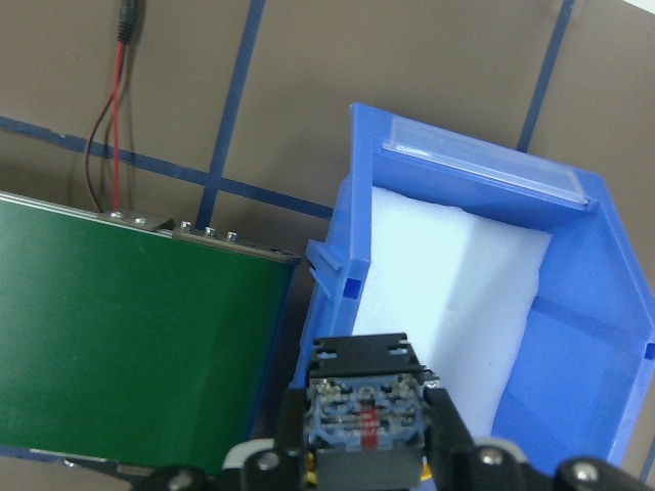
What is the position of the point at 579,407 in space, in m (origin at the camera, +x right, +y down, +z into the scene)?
(0.170, 0.109, 0.322)

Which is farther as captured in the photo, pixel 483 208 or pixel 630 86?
pixel 630 86

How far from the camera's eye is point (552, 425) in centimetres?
34.1

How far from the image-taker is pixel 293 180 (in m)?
0.365

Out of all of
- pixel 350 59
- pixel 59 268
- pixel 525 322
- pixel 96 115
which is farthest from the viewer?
pixel 525 322

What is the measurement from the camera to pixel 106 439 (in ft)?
0.977

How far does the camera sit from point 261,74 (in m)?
0.349

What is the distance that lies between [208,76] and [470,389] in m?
0.316

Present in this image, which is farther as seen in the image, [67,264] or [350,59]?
[350,59]

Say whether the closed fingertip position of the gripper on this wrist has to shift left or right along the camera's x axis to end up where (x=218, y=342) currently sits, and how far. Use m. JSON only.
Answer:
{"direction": "left", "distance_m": 0.083}

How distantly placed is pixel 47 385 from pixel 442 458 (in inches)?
10.20

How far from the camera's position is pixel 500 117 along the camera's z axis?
388 mm

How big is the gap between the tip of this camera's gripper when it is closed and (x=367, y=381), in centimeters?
1.6

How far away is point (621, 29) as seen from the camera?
0.394 m

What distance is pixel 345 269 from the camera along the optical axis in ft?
0.794

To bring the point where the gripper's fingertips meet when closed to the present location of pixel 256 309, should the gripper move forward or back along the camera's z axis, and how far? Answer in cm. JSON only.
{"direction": "forward", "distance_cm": 14.4}

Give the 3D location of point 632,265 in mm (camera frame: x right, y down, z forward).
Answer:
(200, 12, 311)

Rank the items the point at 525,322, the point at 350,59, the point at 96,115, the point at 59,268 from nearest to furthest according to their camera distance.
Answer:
1. the point at 59,268
2. the point at 96,115
3. the point at 350,59
4. the point at 525,322

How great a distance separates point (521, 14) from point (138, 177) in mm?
323

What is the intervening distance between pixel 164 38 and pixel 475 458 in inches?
13.13

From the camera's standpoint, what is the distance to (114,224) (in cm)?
28.3

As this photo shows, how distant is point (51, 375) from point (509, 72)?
395mm

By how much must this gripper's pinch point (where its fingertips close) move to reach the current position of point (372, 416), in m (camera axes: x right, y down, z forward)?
(0.001, -0.007, -0.018)

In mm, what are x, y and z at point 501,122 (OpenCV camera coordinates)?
(142, -103, 389)

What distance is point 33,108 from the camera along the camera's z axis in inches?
12.87

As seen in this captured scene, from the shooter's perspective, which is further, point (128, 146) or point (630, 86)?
point (630, 86)

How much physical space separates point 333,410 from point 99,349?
0.673ft
